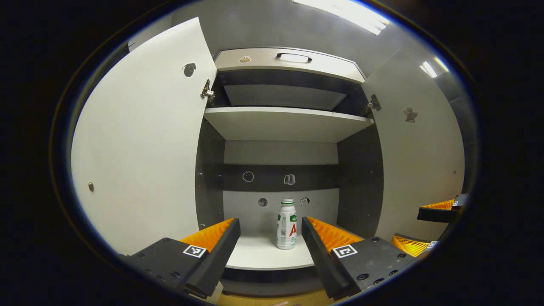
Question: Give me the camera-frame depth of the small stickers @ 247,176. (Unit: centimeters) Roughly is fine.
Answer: approximately 51 centimeters

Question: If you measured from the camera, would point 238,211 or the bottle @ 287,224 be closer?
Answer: the bottle @ 287,224

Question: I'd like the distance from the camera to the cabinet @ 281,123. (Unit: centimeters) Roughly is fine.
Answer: approximately 37 centimeters

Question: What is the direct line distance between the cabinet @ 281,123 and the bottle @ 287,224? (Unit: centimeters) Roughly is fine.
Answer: approximately 33 centimeters

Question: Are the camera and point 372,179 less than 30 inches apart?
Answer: yes

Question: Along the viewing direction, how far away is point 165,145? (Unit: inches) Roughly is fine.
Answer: approximately 6 inches

